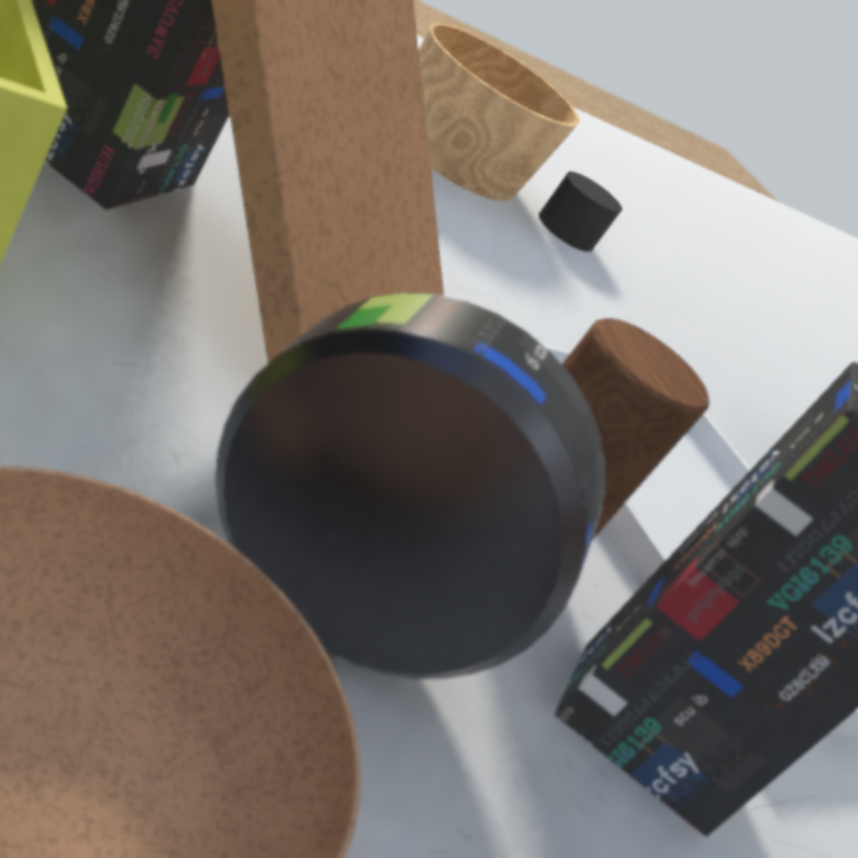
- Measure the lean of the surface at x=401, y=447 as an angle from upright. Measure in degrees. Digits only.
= 0
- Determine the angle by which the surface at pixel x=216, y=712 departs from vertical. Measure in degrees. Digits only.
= 49
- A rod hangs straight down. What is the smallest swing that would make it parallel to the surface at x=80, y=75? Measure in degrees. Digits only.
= 0
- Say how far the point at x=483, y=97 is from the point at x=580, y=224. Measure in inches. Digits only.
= 3.4
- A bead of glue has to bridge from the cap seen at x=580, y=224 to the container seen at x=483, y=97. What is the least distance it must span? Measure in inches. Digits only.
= 0.5
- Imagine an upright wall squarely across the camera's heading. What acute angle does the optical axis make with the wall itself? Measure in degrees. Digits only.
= 62
